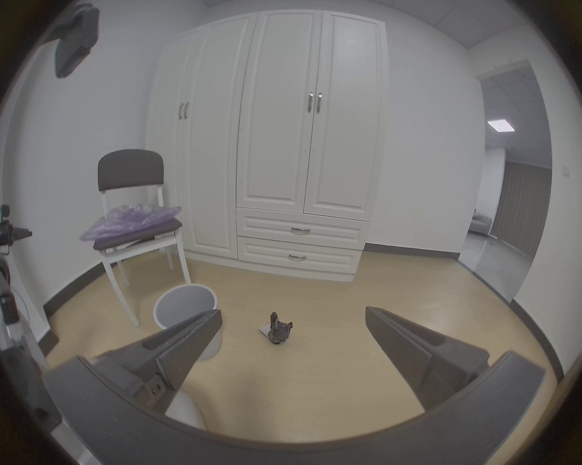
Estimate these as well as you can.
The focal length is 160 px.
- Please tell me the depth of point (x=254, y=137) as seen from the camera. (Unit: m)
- About 0.755 metres from the camera.
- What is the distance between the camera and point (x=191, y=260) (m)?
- It's roughly 1.088 metres from the lens.
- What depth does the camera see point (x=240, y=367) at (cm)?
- It's about 46.3 centimetres away.
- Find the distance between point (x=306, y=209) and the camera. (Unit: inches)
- 34.3 inches, roughly.
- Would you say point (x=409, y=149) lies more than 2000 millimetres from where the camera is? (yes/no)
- No
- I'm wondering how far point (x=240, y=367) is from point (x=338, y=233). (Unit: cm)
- Roughly 81.5 centimetres in a straight line.
